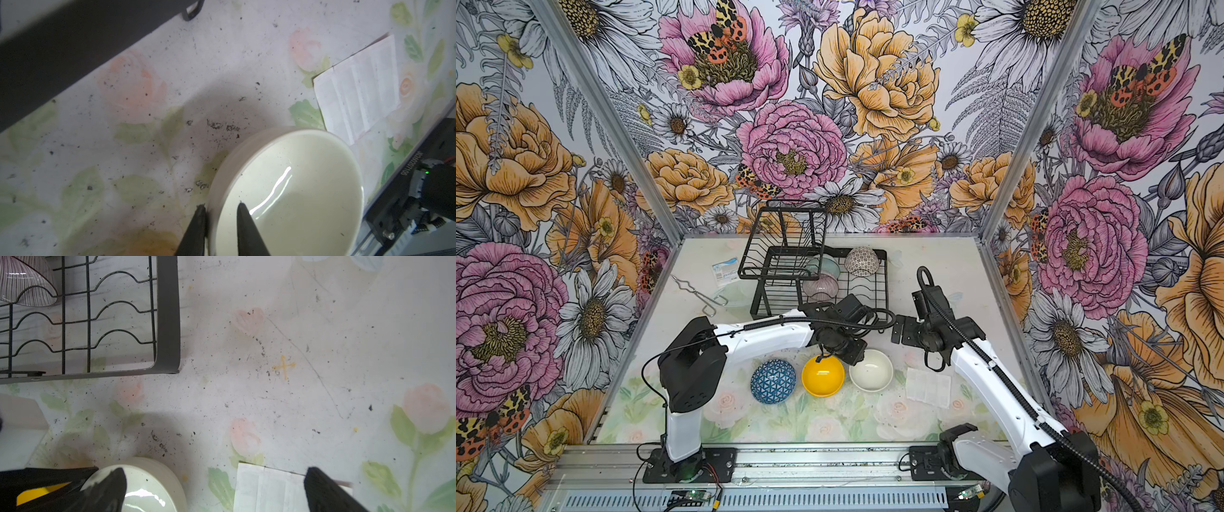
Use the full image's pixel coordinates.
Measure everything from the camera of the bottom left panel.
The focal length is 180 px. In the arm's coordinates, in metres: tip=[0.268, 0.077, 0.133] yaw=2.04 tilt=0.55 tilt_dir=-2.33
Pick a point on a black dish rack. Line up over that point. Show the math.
Black dish rack: pixel (167, 285)
Spot straight below the gripper: (235, 424)
Error right in the image ≈ -0.059 m
Error up in the image ≈ 0.135 m
Image right, in the arm's axes = (cos(yaw), sin(yaw)) = (cos(2.04), sin(2.04)) = (-0.452, 0.892)
Image up, in the arm's axes = (-sin(yaw), cos(yaw)) = (-0.892, -0.452)
Move = error right · image right + error up · image up = -0.059 · (-0.452, 0.892) + 0.135 · (-0.892, -0.452) = (-0.094, -0.114) m
Target = tip + move = (0.268, 0.077) + (-0.094, -0.114) = (0.174, -0.037) m
Length of the move = √((-0.094)² + (-0.114)²) = 0.148 m
Lined up to begin with (within 0.02 m)? 0.148 ≥ 0.02, so no
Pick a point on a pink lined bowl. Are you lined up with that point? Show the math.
Pink lined bowl: pixel (2, 272)
Spot straight below the gripper: (235, 424)
Error right in the image ≈ -0.303 m
Error up in the image ≈ 0.187 m
Image right, in the arm's axes = (cos(yaw), sin(yaw)) = (cos(2.04), sin(2.04)) = (-0.452, 0.892)
Image up, in the arm's axes = (-sin(yaw), cos(yaw)) = (-0.892, -0.452)
Move = error right · image right + error up · image up = -0.303 · (-0.452, 0.892) + 0.187 · (-0.892, -0.452) = (-0.030, -0.355) m
Target = tip + move = (0.268, 0.077) + (-0.030, -0.355) = (0.238, -0.278) m
Length of the move = √((-0.030)² + (-0.355)²) = 0.356 m
Lined up (within 0.02 m)? 0.356 ≥ 0.02, so no
